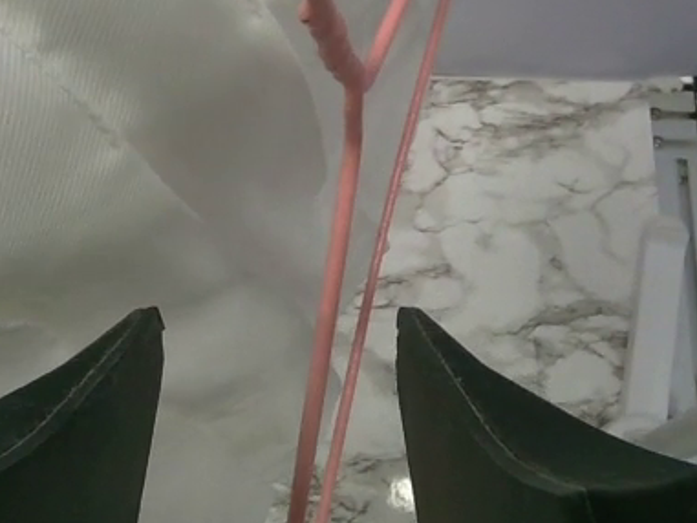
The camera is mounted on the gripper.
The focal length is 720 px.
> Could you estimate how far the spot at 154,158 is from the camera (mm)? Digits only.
141
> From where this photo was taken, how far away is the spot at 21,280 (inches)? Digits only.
4.9
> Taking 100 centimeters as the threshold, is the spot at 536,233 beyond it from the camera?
no
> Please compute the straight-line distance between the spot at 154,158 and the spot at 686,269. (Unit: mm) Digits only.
558
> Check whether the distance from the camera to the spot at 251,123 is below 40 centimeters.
yes
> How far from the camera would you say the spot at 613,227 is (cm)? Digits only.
60.9
